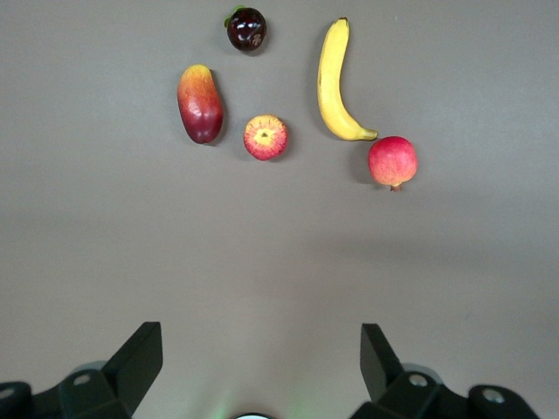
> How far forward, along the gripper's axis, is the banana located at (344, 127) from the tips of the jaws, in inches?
Projected onto the approach axis, the distance from the fingertips to the banana located at (344, 127) comes to 15.4 inches.
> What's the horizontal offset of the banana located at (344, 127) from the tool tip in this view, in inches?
The left-right offset of the banana located at (344, 127) with respect to the end effector is 4.3 inches right.
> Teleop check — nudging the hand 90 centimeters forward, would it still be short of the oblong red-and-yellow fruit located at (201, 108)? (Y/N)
N
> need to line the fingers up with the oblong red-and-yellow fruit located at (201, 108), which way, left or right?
Compared with the jaws, the oblong red-and-yellow fruit located at (201, 108) is off to the left.
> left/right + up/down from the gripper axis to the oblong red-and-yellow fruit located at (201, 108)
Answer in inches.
The alignment correction needed for the oblong red-and-yellow fruit located at (201, 108) in gripper coordinates is 4.5 inches left and 7.5 inches up.
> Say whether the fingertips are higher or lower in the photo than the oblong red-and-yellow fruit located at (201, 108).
The fingertips are lower in the photo.
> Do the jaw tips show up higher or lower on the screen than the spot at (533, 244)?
The jaw tips are lower in the picture.
